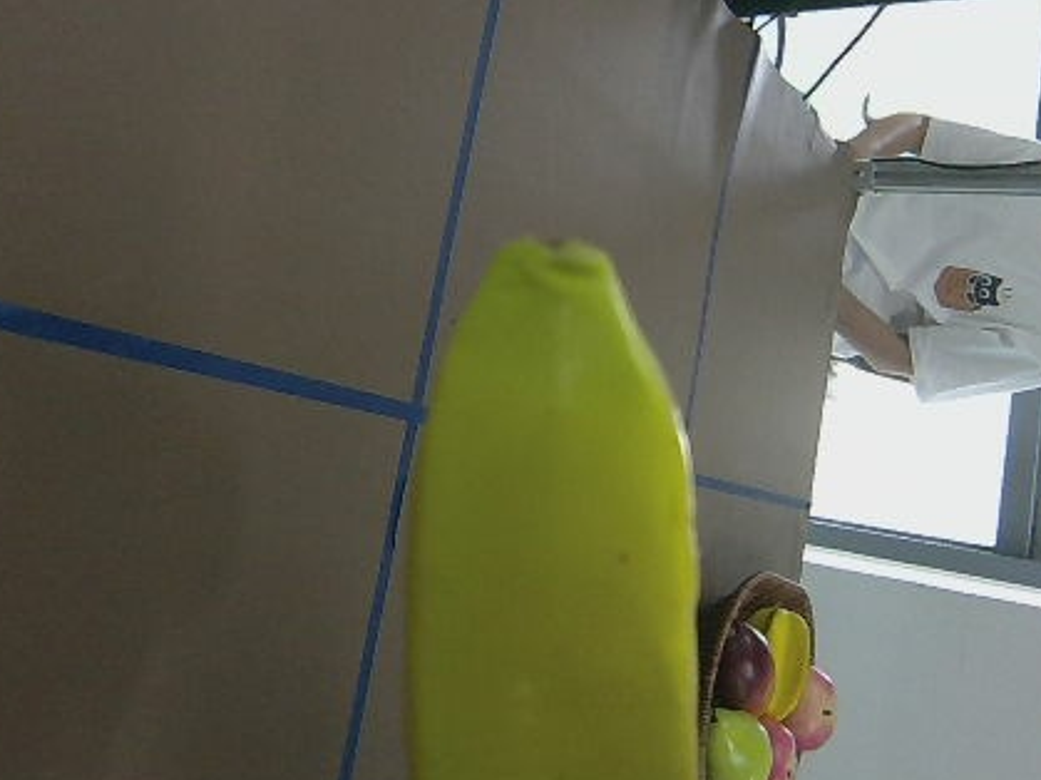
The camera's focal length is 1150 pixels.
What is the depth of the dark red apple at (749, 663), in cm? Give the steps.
Actual size ≈ 6.9 cm
Edges: (734, 709), (760, 634)
Size in pixels = √((760 - 734)² + (709 - 634)²) = 79 px
Depth = focal length × actual size / size in pixels = 1150 × 6.9 / 79 = 100.4 cm
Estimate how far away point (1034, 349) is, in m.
2.097
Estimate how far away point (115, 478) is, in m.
0.472
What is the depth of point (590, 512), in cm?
13.0
